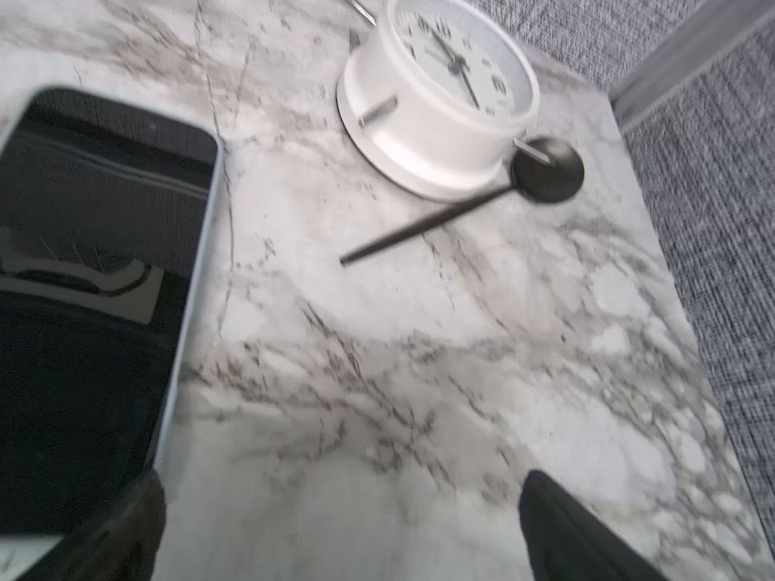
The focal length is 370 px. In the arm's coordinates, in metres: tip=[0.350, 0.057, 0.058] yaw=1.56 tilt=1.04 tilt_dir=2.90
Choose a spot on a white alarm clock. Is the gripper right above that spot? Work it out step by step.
White alarm clock: at (442, 86)
Where the gripper would land: (289, 501)
Gap right in the image ~ 0.054 m
Gap up in the image ~ 0.177 m
Image right, in the arm's axes = (cos(yaw), sin(yaw)) = (cos(1.56), sin(1.56)) = (0.011, 1.000)
Image up, in the arm's axes = (-sin(yaw), cos(yaw)) = (-1.000, 0.011)
Move = gap right * image right + gap up * image up = 0.054 * (0.011, 1.000) + 0.177 * (-1.000, 0.011) = (-0.176, 0.056) m
Goal = tip + move = (0.350, 0.057) + (-0.176, 0.056) = (0.174, 0.113) m
Distance to move = sqrt((-0.176)**2 + 0.056**2) = 0.185 m
Lined up (within 0.02 m)? 0.185 >= 0.02, so no
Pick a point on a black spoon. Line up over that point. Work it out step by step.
Black spoon: at (547, 170)
Where the gripper would land: (289, 501)
Gap right in the image ~ 0.166 m
Gap up in the image ~ 0.193 m
Image right, in the arm's axes = (cos(yaw), sin(yaw)) = (cos(1.56), sin(1.56)) = (0.011, 1.000)
Image up, in the arm's axes = (-sin(yaw), cos(yaw)) = (-1.000, 0.011)
Move = gap right * image right + gap up * image up = 0.166 * (0.011, 1.000) + 0.193 * (-1.000, 0.011) = (-0.191, 0.168) m
Goal = tip + move = (0.350, 0.057) + (-0.191, 0.168) = (0.159, 0.225) m
Distance to move = sqrt((-0.191)**2 + 0.168**2) = 0.254 m
Already lined up (within 0.02 m)? 0.254 >= 0.02, so no
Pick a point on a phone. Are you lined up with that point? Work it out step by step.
Phone: at (20, 317)
Where the gripper would land: (289, 501)
Gap right in the image ~ -0.093 m
Gap up in the image ~ 0.046 m
Image right, in the arm's axes = (cos(yaw), sin(yaw)) = (cos(1.56), sin(1.56)) = (0.011, 1.000)
Image up, in the arm's axes = (-sin(yaw), cos(yaw)) = (-1.000, 0.011)
Move = gap right * image right + gap up * image up = -0.093 * (0.011, 1.000) + 0.046 * (-1.000, 0.011) = (-0.047, -0.092) m
Goal = tip + move = (0.350, 0.057) + (-0.047, -0.092) = (0.303, -0.035) m
Distance to move = sqrt((-0.047)**2 + (-0.092)**2) = 0.103 m
Lined up (within 0.02 m)? 0.103 >= 0.02, so no
